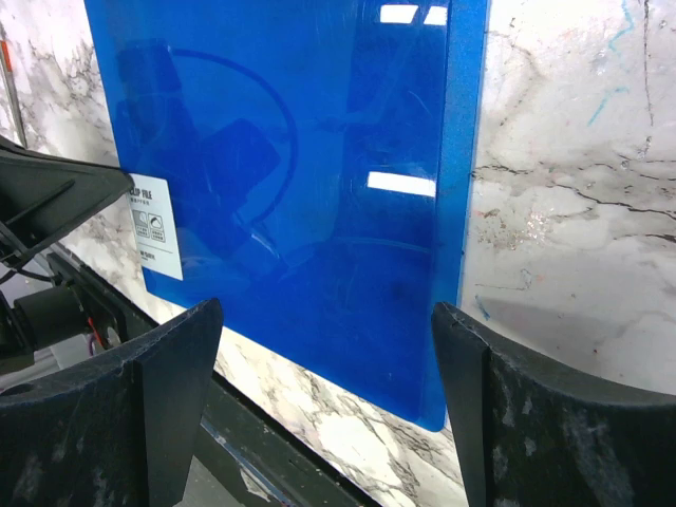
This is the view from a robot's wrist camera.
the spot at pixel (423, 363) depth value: 7.1 inches.
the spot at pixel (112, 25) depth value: 10.3 inches.
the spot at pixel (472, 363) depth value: 4.0 inches.
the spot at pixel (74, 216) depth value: 11.1 inches.
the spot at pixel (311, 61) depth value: 6.7 inches.
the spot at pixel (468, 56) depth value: 5.1 inches.
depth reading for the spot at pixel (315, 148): 7.2 inches.
